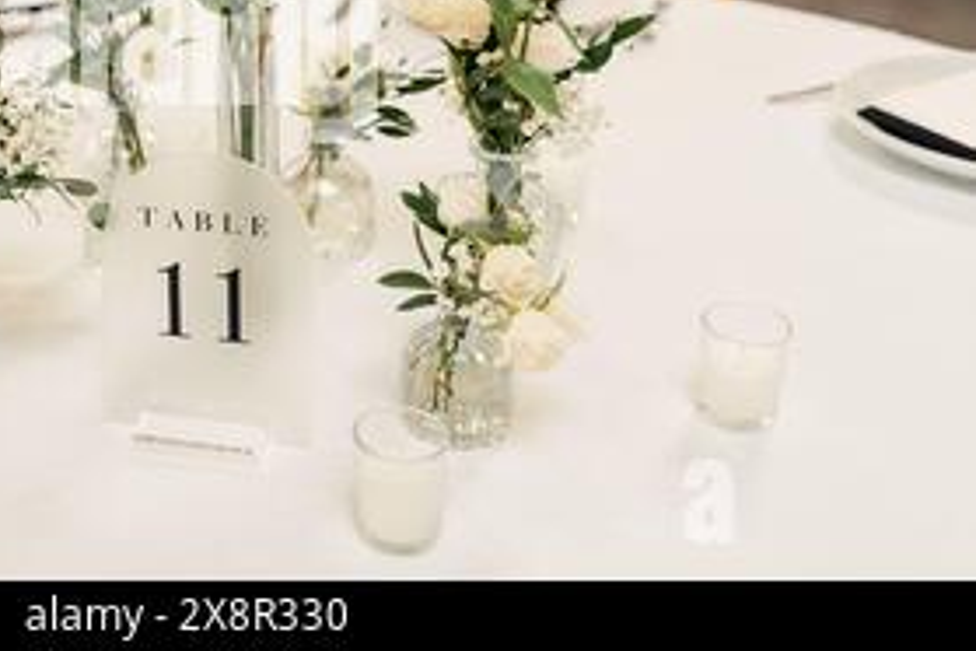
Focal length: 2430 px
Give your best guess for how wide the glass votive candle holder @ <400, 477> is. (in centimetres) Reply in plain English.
In reality, the glass votive candle holder @ <400, 477> is 4 centimetres wide.
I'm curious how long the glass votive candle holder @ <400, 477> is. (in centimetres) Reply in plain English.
At full length, the glass votive candle holder @ <400, 477> measures close to 7 centimetres.
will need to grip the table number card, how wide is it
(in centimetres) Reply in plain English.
The table number card is approximately 11 centimetres in width.
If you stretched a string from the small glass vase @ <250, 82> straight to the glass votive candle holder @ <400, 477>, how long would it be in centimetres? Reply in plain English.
The 3D distance between the small glass vase @ <250, 82> and the glass votive candle holder @ <400, 477> comes to 27 centimetres.
